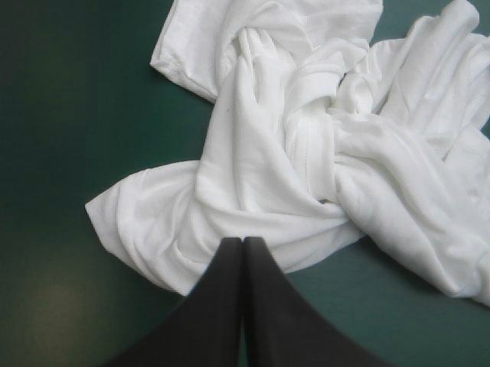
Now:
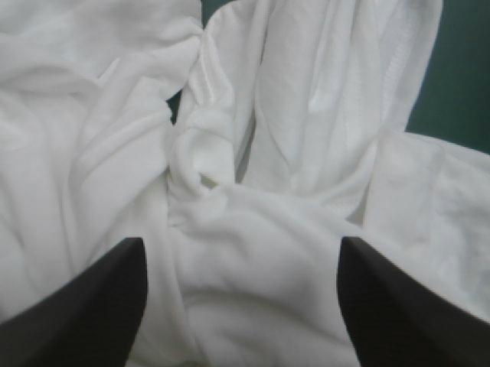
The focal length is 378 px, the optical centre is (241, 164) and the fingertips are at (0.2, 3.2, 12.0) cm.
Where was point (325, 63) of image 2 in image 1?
[437, 81]
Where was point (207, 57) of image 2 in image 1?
[370, 57]
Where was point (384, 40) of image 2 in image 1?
[471, 86]
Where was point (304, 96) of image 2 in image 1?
[424, 84]
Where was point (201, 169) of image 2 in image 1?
[357, 100]
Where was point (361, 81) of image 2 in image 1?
[454, 101]
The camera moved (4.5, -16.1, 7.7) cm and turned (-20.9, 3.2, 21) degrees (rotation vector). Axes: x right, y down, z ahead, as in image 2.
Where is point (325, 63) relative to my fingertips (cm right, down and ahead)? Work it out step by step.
Same point in image 1: (437, 81)
Lens distortion: small
With the camera's turn undone = (437, 81) rotated by (20.9, -3.2, -21) degrees = (370, -155)
Shift in y = -155 − 63 = -218 px
Pixels from centre = -155 − 164 = -319 px
Depth = (focal length × move down − pixels from centre × move ahead) / shift = (378 × (-16.1) − (-319) × 7.7) / (-218) = (-6085.8 − (-2456.3)) / (-218) = -3629.5 / (-218) = 16.6 cm
Right of the camera = (x − centre x) × depth / focal length = (325 − 241) × 16.6 / 378 = 3.7 cm
Down from the camera = (y − centre y) × depth / focal length = (63 − 164) × 16.6 / 378 = -4.4 cm
Offset = (right, down, depth) − fingertips = (3.7, -4.4, 16.6) − (0.2, 3.2, 12.0) = (3.5, -7.6, 4.6) cm
If I closed now, would that point be between the fingertips? no
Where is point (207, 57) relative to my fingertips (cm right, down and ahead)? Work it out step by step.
Same point in image 1: (370, 57)
Lens distortion: small
With the camera's turn undone = (370, 57) rotated by (20.9, -3.2, -21) degrees = (288, -159)
Shift in y = -159 − 57 = -216 px
Pixels from centre = -159 − 164 = -323 px
Depth = (focal length × move down − pixels from centre × move ahead) / shift = (378 × (-16.1) − (-323) × 7.7) / (-216) = (-6085.8 − (-2487.1)) / (-216) = -3598.7 / (-216) = 16.7 cm
Right of the camera = (x − centre x) × depth / focal length = (207 − 241) × 16.7 / 378 = -1.5 cm
Down from the camera = (y − centre y) × depth / focal length = (57 − 164) × 16.7 / 378 = -4.7 cm
Offset = (right, down, depth) − fingertips = (-1.5, -4.7, 16.7) − (0.2, 3.2, 12.0) = (-1.7, -7.9, 4.7) cm
If I closed now, would that point be between the fingertips? no
